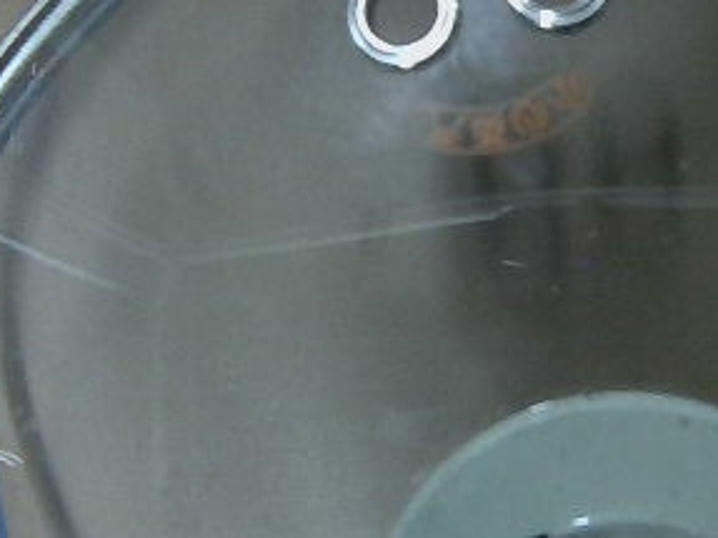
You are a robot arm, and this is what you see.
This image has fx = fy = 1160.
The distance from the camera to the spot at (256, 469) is 23cm.
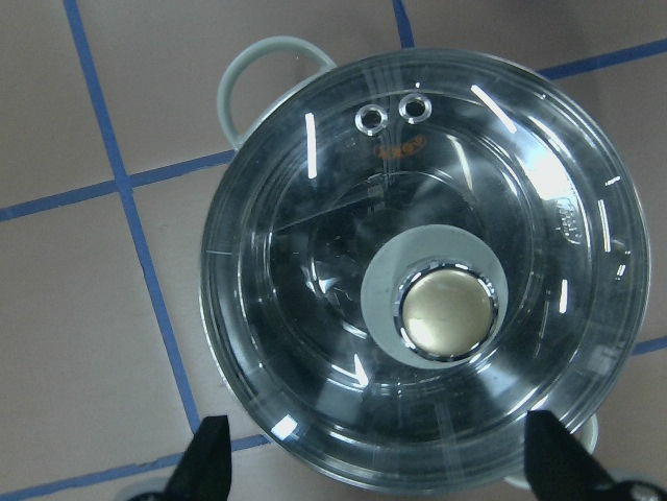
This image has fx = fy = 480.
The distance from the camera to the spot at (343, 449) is 28cm.
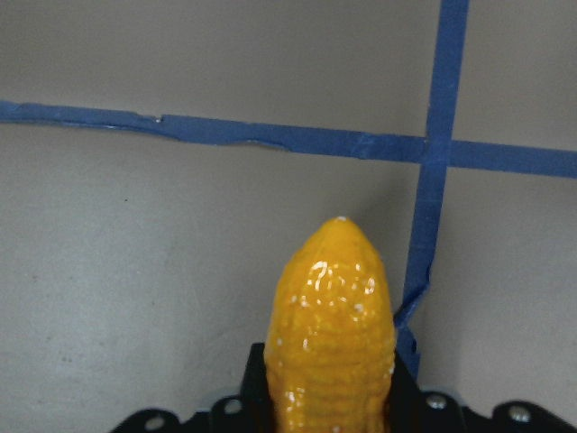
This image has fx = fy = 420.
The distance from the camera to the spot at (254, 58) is 15cm.
